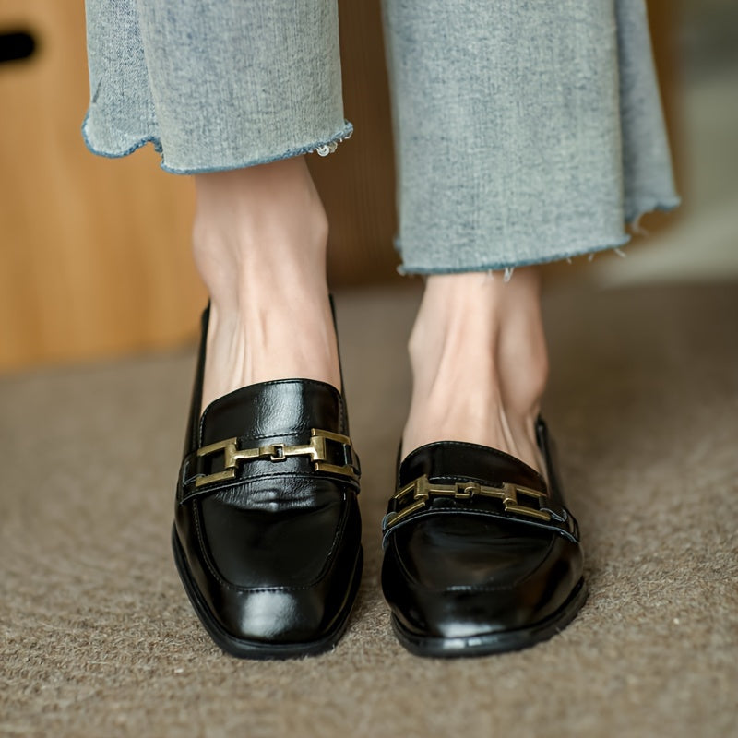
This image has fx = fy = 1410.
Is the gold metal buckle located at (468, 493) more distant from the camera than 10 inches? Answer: Yes.
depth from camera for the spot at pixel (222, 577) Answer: 66.6 centimetres.
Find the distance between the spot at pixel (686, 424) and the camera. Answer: 96.6 centimetres.
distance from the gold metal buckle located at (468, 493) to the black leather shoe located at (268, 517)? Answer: 9.8 centimetres.
